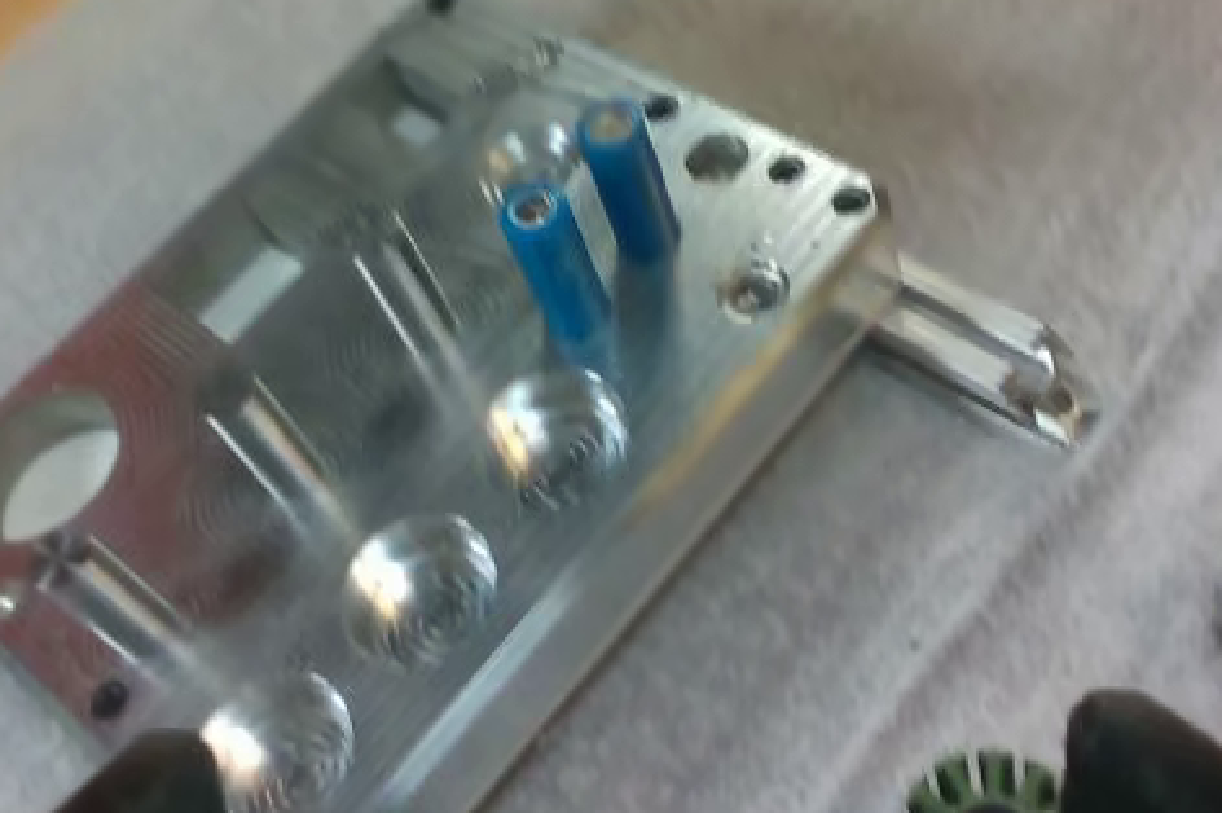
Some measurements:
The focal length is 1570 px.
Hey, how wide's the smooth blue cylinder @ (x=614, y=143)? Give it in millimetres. Roughly 17 millimetres.
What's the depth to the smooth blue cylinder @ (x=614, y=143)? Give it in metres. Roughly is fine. Roughly 0.40 metres.
